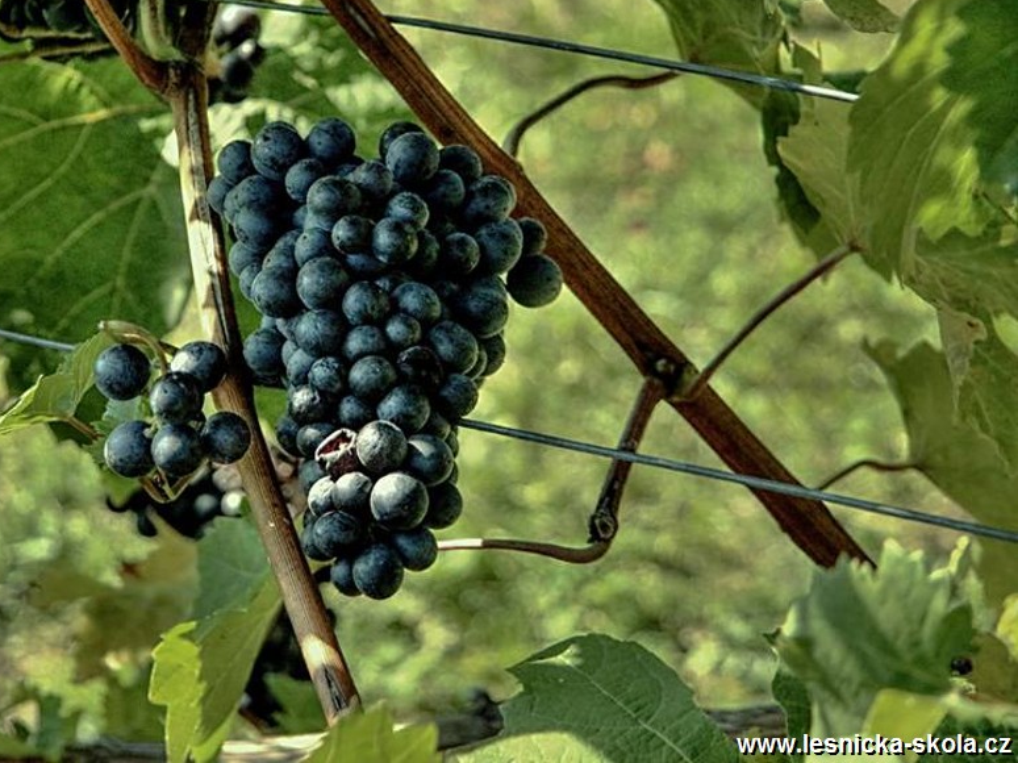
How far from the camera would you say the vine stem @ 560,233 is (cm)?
About 90.7 cm.
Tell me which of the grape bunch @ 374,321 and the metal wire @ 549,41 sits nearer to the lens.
The grape bunch.
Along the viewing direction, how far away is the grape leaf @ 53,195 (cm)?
About 107.1 cm.
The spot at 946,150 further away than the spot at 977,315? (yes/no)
No.
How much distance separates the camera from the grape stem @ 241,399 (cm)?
About 82.1 cm.
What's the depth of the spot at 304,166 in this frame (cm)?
About 81.8 cm.
